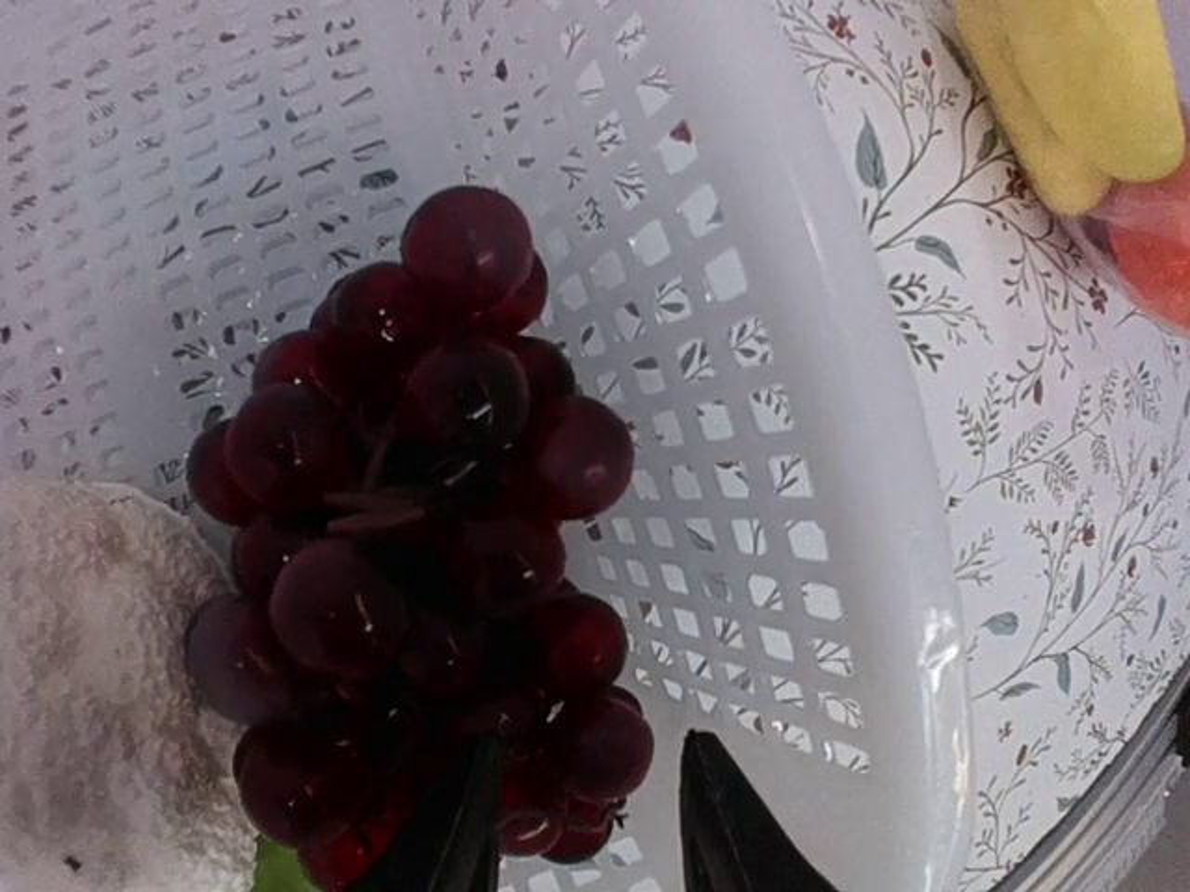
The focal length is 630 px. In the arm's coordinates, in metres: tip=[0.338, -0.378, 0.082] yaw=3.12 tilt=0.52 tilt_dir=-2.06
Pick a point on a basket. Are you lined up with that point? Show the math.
Basket: at (819, 372)
Going straight down, the gripper lands at: (588, 753)
Gap right in the picture ≈ 0.026 m
Gap up in the picture ≈ 0.060 m
Picture right, in the arm's axes = (cos(yaw), sin(yaw)) = (cos(3.12), sin(3.12)) = (-1.000, 0.022)
Picture up, in the arm's axes = (-sin(yaw), cos(yaw)) = (-0.022, -1.000)
Move = gap right * picture right + gap up * picture up = 0.026 * (-1.000, 0.022) + 0.060 * (-0.022, -1.000) = (-0.027, -0.059) m
New position = tip + move = (0.338, -0.378) + (-0.027, -0.059) = (0.311, -0.437) m
Length of the move = sqrt((-0.027)^2 + (-0.059)^2) = 0.065 m
Lined up (within 0.02 m)? 0.065 >= 0.02, so no
